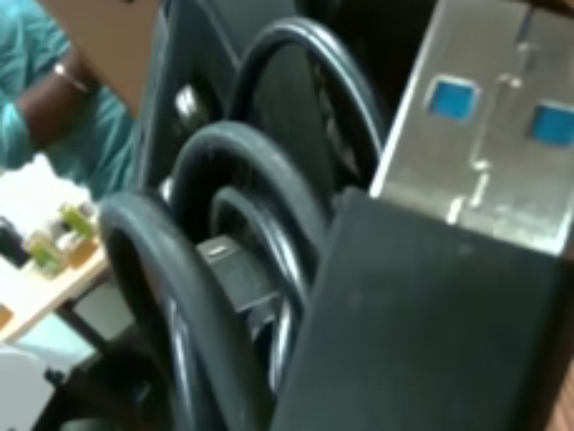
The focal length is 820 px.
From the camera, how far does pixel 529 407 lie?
75 millimetres

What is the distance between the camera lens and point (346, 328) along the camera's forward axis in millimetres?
82

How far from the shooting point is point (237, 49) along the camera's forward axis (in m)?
0.141

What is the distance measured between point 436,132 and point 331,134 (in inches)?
1.76

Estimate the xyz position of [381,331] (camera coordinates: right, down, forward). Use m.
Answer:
(0.009, 0.012, 0.081)

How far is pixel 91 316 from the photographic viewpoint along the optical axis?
102.64 inches

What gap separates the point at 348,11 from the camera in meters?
0.155

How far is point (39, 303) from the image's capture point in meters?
2.261

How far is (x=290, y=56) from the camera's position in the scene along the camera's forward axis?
0.439ft

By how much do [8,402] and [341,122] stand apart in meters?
0.301

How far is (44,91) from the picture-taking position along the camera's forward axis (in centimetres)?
147.6

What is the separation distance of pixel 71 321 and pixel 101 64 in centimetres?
181.6

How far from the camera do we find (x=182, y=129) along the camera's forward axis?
0.540 ft

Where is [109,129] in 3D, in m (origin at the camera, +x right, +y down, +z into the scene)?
(-0.324, -0.157, 1.515)

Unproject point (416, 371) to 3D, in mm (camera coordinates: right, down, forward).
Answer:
(13, 15, 79)
